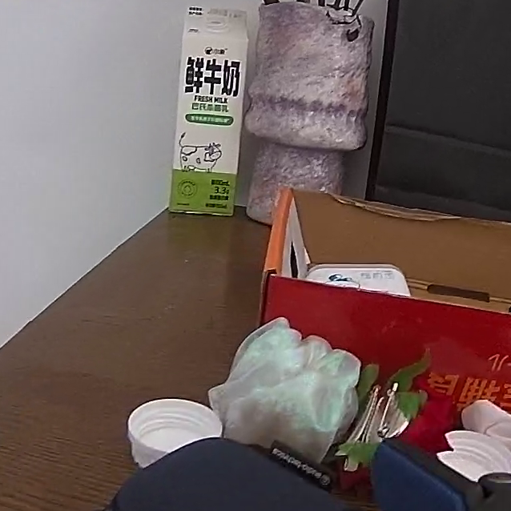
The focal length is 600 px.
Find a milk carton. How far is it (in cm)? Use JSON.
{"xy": [216, 42], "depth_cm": 59.7}
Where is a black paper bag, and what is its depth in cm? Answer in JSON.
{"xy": [500, 64], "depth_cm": 51.7}
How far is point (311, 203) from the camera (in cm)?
48.2
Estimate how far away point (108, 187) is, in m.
0.788
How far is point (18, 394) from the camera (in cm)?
29.7
